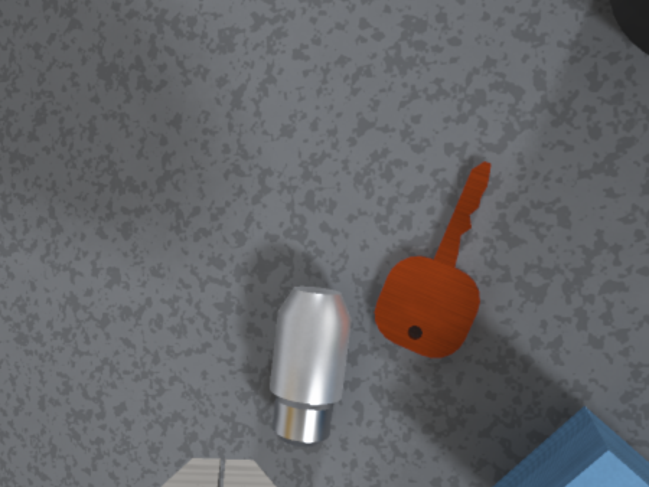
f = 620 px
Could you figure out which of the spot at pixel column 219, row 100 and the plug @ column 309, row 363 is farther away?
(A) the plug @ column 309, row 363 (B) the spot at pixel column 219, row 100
(B) the spot at pixel column 219, row 100
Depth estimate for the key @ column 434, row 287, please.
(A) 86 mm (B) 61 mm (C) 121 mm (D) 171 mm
(D) 171 mm
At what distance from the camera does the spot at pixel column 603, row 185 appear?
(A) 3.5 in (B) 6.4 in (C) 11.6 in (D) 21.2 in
(B) 6.4 in
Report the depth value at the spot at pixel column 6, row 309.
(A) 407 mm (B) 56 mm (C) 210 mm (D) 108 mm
(C) 210 mm
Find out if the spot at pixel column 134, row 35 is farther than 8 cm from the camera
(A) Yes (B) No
(A) Yes
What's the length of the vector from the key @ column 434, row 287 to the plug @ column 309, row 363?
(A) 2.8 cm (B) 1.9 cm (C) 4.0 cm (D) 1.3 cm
(C) 4.0 cm
